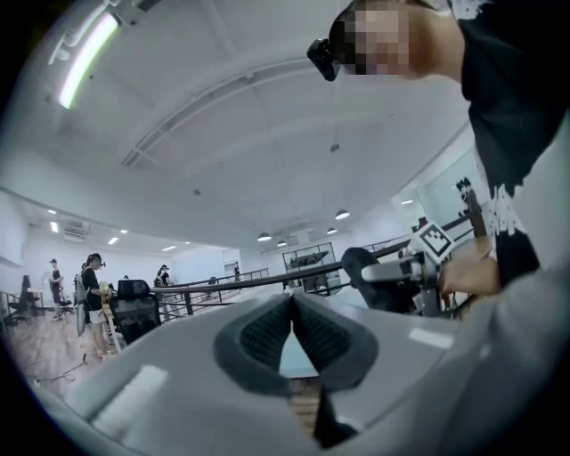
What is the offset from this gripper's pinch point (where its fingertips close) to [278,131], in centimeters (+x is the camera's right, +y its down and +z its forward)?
(-26.1, -212.6, 240.2)

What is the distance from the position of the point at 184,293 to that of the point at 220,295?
324.0 centimetres

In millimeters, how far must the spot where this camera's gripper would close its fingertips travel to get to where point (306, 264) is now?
8410

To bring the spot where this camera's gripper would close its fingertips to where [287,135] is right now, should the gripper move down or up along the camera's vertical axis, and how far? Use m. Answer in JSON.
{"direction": "up", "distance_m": 2.109}

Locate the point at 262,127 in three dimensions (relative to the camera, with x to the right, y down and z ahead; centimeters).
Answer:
(-56.9, -204.9, 234.4)

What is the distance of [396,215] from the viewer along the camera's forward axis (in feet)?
12.686

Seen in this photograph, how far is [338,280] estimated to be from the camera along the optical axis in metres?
8.976

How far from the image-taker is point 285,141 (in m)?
2.781

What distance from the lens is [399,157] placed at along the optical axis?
2.556 metres

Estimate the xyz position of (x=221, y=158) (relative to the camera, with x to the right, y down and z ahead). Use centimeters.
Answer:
(-164.4, -166.7, 279.1)

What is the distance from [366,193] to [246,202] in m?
4.719

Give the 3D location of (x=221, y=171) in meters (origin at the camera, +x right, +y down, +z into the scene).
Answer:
(-1.834, -1.502, 3.194)

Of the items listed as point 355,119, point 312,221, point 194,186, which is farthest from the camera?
point 312,221

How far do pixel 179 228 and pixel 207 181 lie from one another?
1.558 m

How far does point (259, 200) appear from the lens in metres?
5.038

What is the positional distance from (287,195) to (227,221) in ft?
8.955

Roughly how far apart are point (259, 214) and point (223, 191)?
2.237 metres

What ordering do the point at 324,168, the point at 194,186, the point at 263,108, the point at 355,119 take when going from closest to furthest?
the point at 263,108, the point at 355,119, the point at 194,186, the point at 324,168

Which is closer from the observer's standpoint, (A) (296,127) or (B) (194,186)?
(A) (296,127)

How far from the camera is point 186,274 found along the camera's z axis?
6.479 metres

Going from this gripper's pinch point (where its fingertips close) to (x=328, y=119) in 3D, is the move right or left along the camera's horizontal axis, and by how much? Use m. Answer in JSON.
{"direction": "right", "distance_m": 0.814}

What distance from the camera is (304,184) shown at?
463.0 cm

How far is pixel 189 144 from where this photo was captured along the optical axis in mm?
2136

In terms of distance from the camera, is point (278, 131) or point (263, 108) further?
point (278, 131)

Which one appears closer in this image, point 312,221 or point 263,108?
point 263,108

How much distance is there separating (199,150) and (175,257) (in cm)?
790.8

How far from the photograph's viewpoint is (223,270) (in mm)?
6459
